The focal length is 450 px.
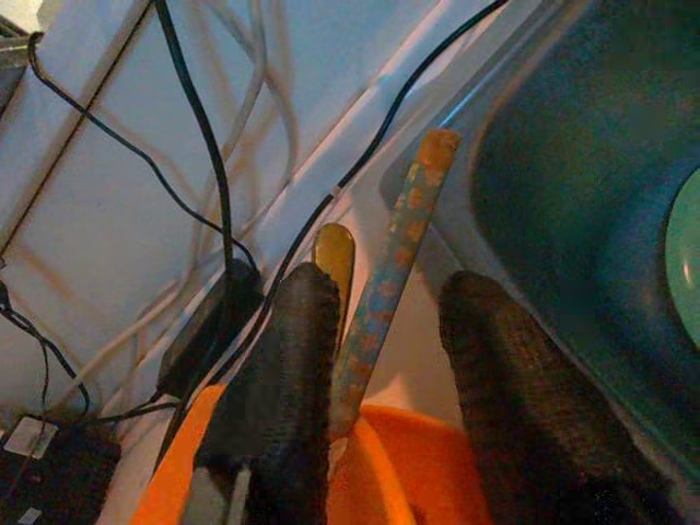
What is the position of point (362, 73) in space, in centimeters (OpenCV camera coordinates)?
(0.8, -15.8, 35.9)

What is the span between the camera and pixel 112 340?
454 mm

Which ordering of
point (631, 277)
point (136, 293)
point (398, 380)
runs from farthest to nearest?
point (136, 293)
point (631, 277)
point (398, 380)

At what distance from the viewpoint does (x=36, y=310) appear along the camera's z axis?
42.4cm

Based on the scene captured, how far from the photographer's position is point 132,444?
1.548ft

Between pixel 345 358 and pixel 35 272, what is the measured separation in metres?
0.41

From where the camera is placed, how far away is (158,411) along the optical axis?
0.46 meters

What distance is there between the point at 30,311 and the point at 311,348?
0.47 m

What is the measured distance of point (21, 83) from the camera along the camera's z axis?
11.95 inches

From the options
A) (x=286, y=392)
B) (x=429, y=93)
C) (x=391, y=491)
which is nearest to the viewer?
(x=286, y=392)

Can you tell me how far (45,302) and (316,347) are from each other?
45.4 cm

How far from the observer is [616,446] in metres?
0.06

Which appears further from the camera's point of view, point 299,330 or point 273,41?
point 273,41

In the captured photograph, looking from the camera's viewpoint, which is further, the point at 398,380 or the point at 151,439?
the point at 151,439

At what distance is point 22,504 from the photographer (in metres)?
0.41

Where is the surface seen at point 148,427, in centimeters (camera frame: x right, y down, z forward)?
(-21.3, 16.7, 46.0)

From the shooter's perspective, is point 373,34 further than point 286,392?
Yes

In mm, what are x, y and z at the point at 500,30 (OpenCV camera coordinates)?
(105, -169, 312)

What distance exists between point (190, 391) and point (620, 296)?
347mm

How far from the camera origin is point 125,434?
1.605 feet

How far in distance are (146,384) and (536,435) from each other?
0.50 m

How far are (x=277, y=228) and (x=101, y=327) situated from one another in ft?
0.69

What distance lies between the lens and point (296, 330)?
7.2cm
